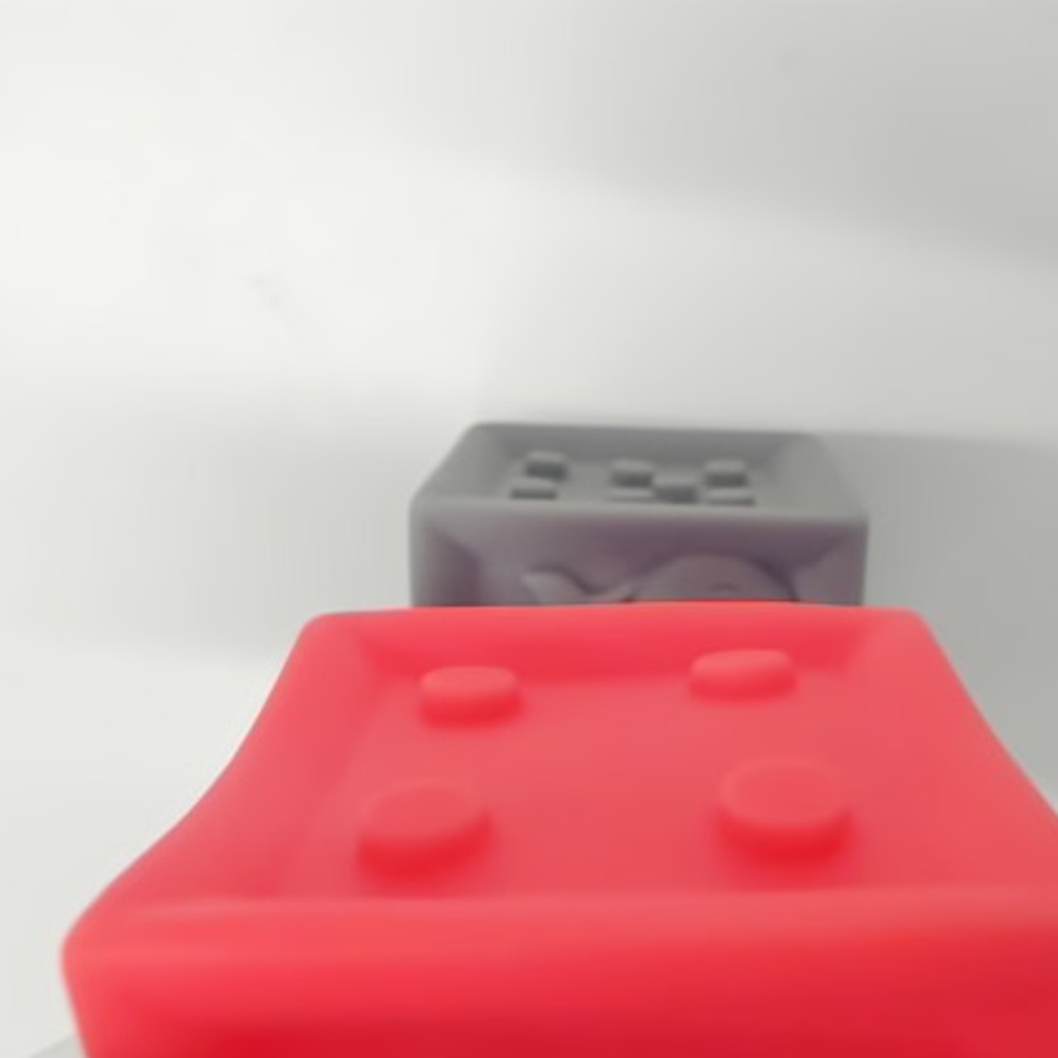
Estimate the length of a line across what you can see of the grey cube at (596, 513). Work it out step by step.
True size ≈ 5.3 cm
Edge pixels: (412, 513), (863, 513)
Apparent size = 863 - 412 = 451 px
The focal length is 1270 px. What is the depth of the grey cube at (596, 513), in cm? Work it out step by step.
Distance from the camera = focal length · true size / apparent size = 1270 · 5.3 / 451 = 14.9 cm
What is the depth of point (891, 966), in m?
0.068
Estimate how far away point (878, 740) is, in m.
0.088
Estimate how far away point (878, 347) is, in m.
0.195
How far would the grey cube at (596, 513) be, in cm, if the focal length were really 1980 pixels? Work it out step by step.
Distance from the camera = focal length · true size / apparent size = 1980 · 5.3 / 451 = 23.3 cm
